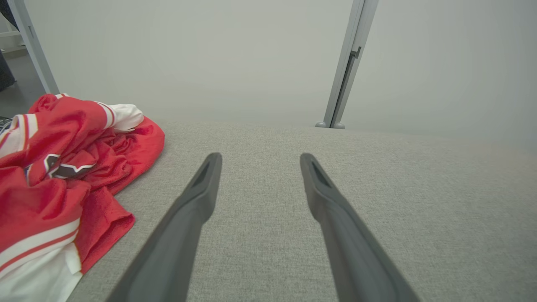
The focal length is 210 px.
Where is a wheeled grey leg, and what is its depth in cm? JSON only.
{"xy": [358, 18], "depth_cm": 59.0}
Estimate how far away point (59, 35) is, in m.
0.639
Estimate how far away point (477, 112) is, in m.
0.714
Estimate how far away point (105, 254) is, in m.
0.197
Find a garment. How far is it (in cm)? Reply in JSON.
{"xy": [81, 146], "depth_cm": 23.4}
